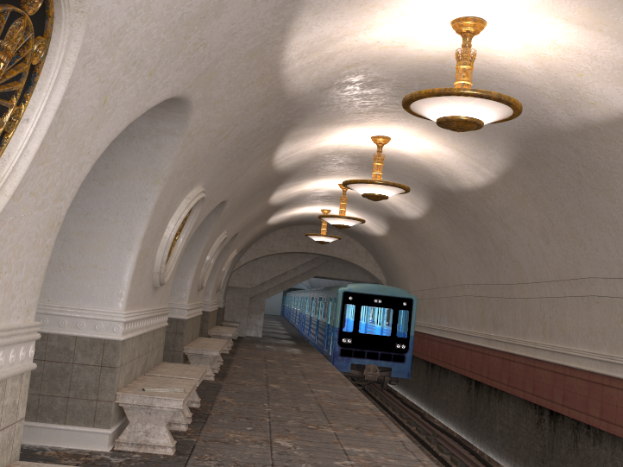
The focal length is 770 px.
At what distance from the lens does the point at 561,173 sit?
9194mm

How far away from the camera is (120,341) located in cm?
681

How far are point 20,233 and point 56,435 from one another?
12.2 ft

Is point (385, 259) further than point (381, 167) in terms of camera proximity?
Yes

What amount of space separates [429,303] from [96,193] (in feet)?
46.2

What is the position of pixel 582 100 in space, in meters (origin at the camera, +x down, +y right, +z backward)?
(-1.28, 2.62, -7.41)

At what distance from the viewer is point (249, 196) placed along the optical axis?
527 inches

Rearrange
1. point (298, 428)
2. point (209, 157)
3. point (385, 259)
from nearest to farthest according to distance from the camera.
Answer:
point (209, 157)
point (298, 428)
point (385, 259)

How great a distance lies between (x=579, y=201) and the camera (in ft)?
30.5

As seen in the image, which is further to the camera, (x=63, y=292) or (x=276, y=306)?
(x=276, y=306)

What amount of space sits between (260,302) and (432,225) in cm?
1282

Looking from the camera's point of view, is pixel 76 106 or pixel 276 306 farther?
pixel 276 306

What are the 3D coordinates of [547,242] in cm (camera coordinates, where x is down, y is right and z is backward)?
(12, 335, -1092)

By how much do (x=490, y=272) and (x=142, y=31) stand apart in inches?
439

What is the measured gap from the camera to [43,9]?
292 centimetres

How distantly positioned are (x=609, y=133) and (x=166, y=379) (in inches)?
205

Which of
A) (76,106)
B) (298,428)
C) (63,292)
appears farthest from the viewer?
(298,428)

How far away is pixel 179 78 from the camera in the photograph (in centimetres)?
494

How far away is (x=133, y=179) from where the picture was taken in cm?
661

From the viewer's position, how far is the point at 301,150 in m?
11.6

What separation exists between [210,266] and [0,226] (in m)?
11.7

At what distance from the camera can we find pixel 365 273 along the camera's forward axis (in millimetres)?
28143

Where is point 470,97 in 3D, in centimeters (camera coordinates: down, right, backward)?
(-108, 126, -608)
